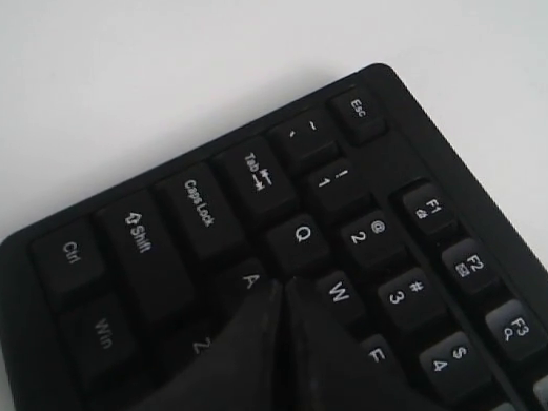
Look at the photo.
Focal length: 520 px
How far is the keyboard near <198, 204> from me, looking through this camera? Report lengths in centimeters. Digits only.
14.9

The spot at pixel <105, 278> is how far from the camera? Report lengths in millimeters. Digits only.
142

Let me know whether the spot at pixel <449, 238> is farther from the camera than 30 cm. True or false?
False

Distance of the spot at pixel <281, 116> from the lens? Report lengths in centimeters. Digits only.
16.4

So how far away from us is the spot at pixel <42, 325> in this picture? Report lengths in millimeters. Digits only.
141

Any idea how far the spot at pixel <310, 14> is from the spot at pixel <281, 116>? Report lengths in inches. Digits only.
2.4

